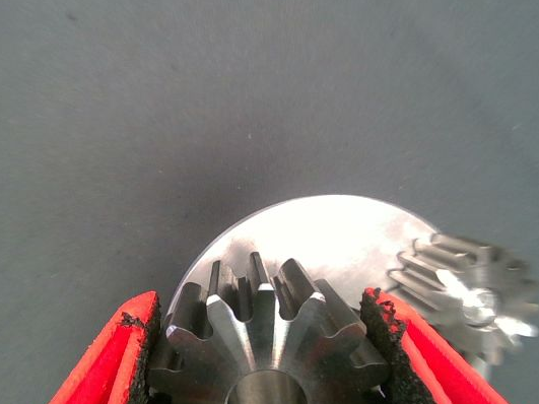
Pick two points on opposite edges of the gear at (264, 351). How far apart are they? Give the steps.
Actual size ≈ 4.7 cm
Edges: (154, 351), (376, 351)
Apparent size = 376 - 154 = 222 px
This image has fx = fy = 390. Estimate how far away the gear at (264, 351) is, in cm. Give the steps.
Distance from the camera = focal length × actual size / apparent size = 390 × 4.7 / 222 = 8.3 cm
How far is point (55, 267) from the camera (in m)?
0.15
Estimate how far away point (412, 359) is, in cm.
7.2
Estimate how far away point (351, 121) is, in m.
0.15
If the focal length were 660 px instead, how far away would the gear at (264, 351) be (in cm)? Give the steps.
Distance from the camera = focal length × actual size / apparent size = 660 × 4.7 / 222 = 14.0 cm
